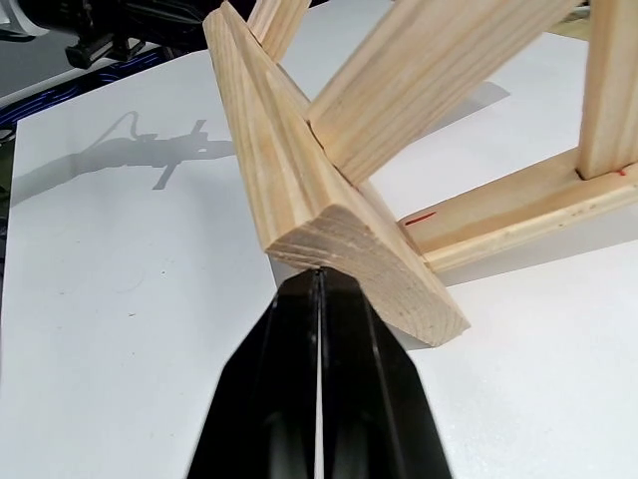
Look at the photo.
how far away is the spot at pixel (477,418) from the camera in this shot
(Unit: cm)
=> 15.4 centimeters.
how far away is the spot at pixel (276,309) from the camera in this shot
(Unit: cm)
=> 7.5 centimeters.
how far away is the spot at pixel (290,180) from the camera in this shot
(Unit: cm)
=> 9.6 centimeters.
